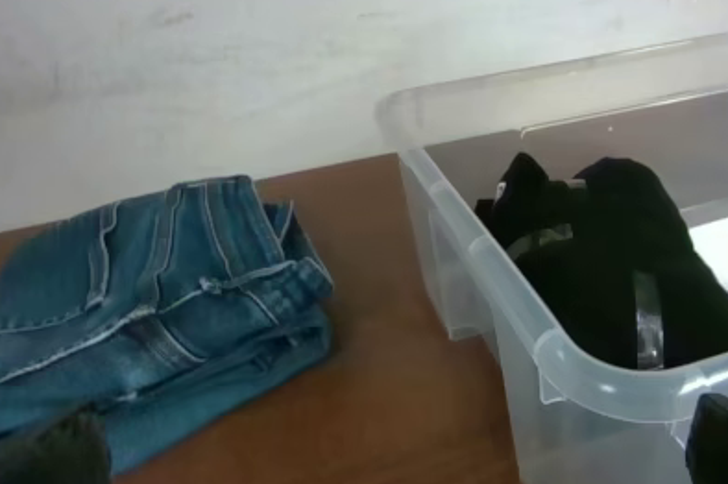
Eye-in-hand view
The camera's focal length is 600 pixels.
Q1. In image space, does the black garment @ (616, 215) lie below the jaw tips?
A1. no

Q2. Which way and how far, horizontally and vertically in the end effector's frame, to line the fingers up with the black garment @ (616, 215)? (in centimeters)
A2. 12.3 cm right / 7.9 cm down

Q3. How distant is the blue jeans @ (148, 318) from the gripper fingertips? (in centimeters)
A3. 25.3 cm

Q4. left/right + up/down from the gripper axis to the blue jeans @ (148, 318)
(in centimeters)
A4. 13.2 cm left / 11.2 cm down

